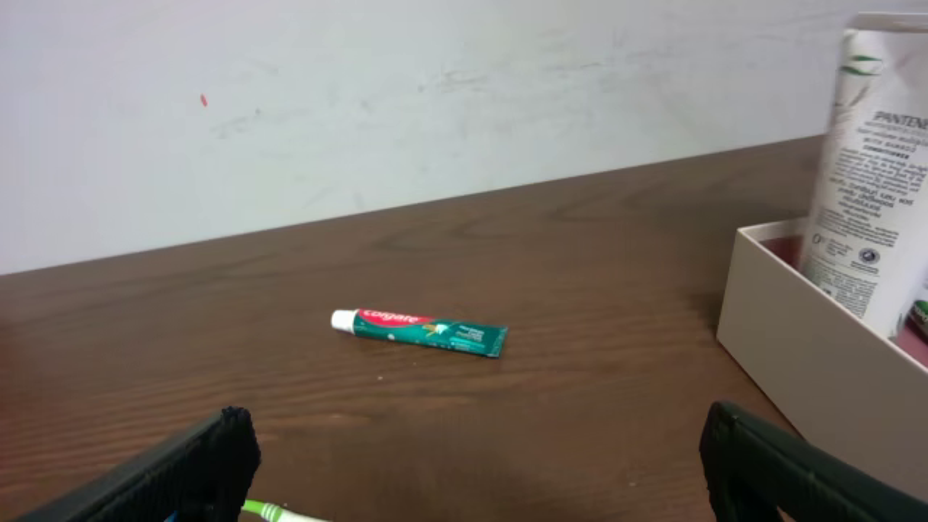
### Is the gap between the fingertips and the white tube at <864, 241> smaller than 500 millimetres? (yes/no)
yes

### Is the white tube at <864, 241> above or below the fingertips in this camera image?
above

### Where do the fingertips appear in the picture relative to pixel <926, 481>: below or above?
above

